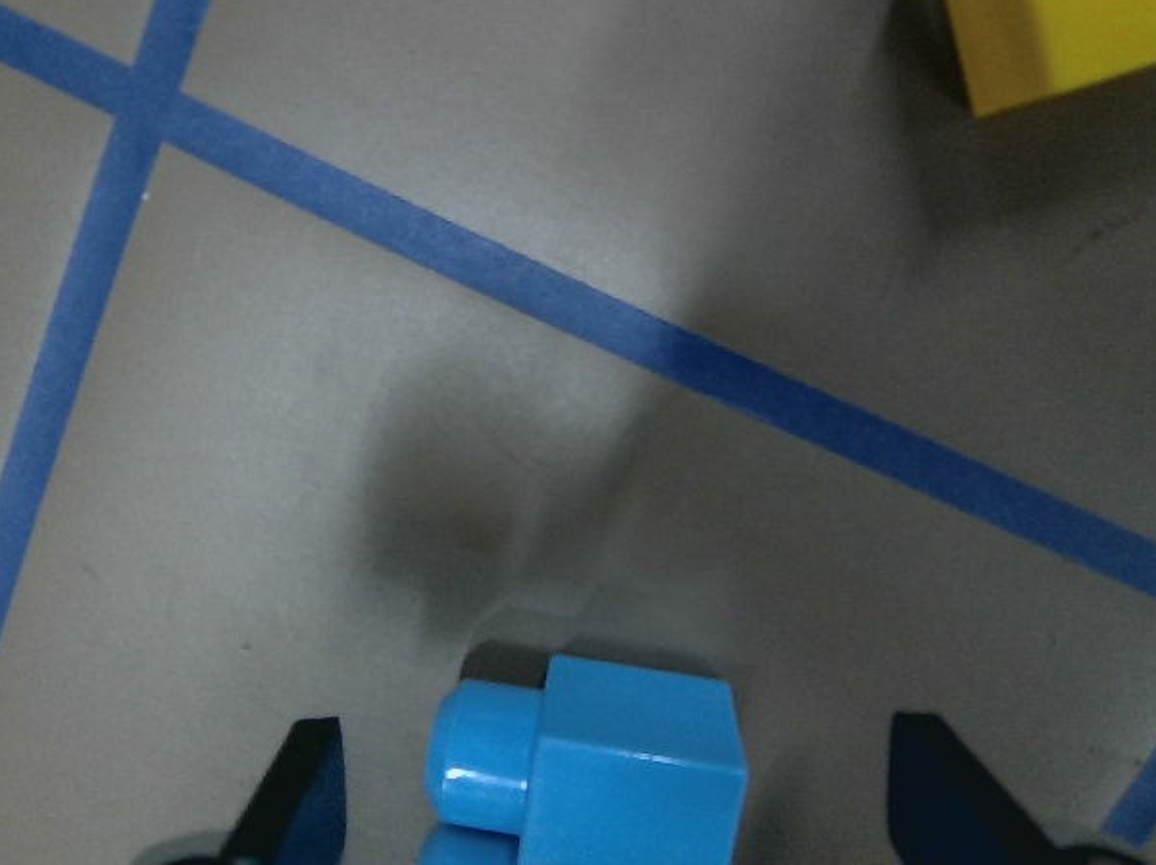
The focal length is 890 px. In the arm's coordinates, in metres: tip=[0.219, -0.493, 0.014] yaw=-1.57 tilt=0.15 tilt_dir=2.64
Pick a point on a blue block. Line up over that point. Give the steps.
Blue block: at (616, 764)
Where the gripper would land: (620, 725)
Gap right in the picture: about -0.001 m
Gap up in the picture: about 0.006 m, after correcting for the viewing angle (in raw pixels, the point is below the landing spot)
Picture right, in the arm's axes = (cos(yaw), sin(yaw)) = (cos(-1.57), sin(-1.57)) = (0.001, -1.000)
Picture up, in the arm's axes = (-sin(yaw), cos(yaw)) = (1.000, 0.001)
Move = gap right * picture right + gap up * picture up = -0.001 * (0.001, -1.000) + 0.006 * (1.000, 0.001) = (0.006, 0.001) m
Goal = tip + move = (0.219, -0.493) + (0.006, 0.001) = (0.225, -0.492) m
Length of the move = sqrt(0.006^2 + 0.001^2) = 0.006 m
Lined up before moving (within 0.02 m)? 0.006 < 0.02, so yes
